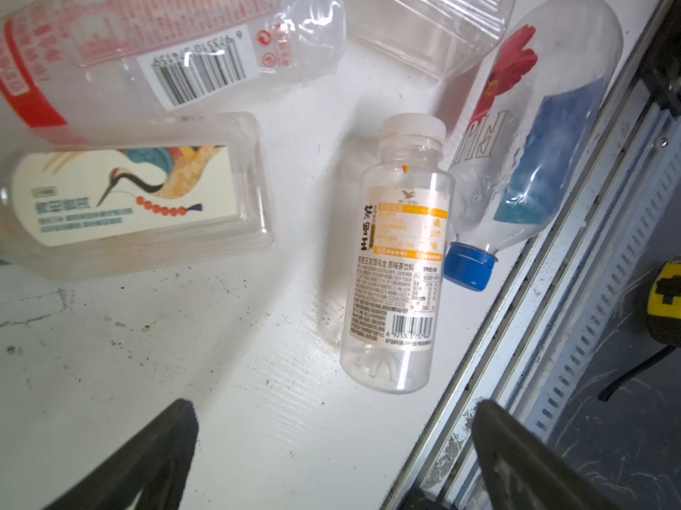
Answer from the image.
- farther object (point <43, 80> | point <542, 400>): point <542, 400>
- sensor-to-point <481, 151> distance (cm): 18.0
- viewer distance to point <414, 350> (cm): 16.0
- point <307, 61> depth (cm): 13.5
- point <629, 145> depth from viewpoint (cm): 28.3
